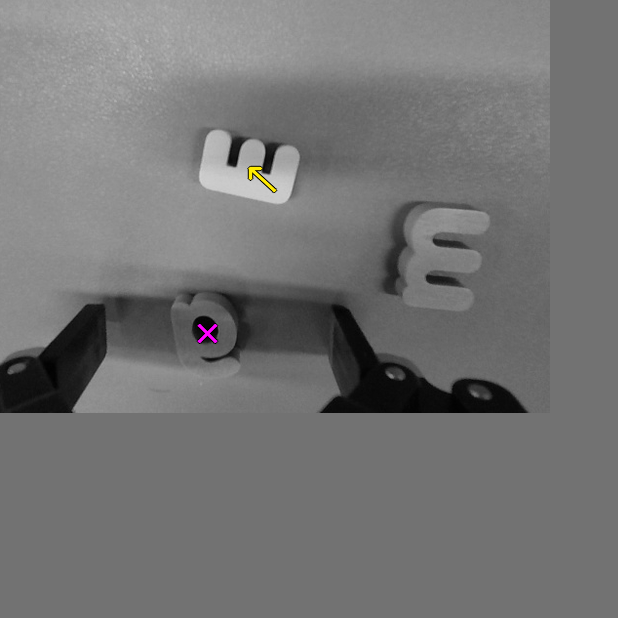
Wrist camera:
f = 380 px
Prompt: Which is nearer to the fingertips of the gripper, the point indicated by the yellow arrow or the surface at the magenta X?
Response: surface at the magenta X

